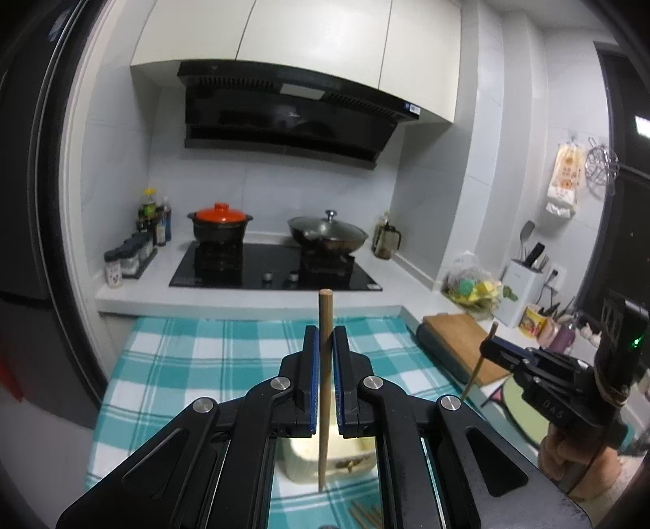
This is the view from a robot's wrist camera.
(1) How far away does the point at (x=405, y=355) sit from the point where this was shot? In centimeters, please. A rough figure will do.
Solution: 68 cm
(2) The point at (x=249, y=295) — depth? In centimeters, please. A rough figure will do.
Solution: 74 cm
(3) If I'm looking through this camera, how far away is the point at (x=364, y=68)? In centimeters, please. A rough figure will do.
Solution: 65 cm
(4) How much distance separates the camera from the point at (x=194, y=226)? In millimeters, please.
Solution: 802 mm
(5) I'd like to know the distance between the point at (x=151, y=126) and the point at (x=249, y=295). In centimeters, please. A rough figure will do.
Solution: 89 cm
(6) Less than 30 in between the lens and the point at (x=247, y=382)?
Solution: yes
